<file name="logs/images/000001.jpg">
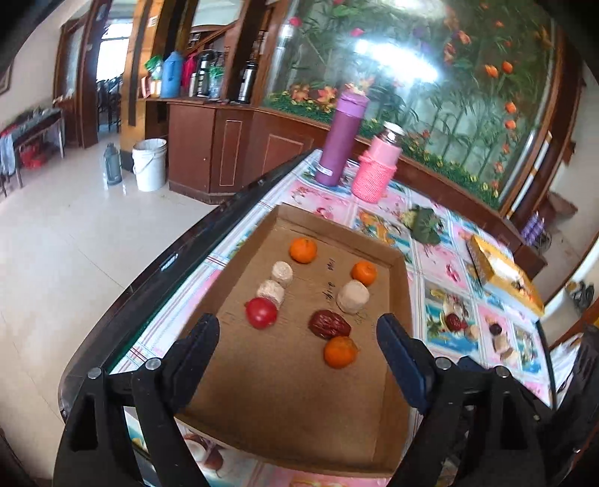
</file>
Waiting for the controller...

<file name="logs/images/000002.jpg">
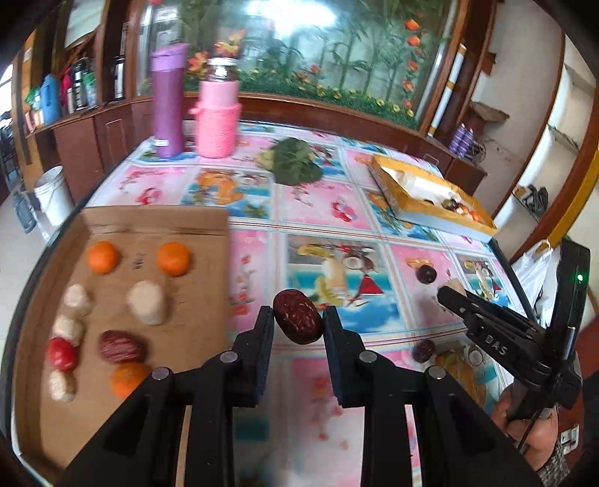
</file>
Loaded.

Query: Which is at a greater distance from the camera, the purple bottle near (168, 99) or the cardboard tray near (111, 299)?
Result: the purple bottle
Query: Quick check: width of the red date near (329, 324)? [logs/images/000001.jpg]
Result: 0.03 m
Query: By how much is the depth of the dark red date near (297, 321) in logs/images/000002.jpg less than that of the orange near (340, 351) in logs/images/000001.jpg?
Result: 0.08 m
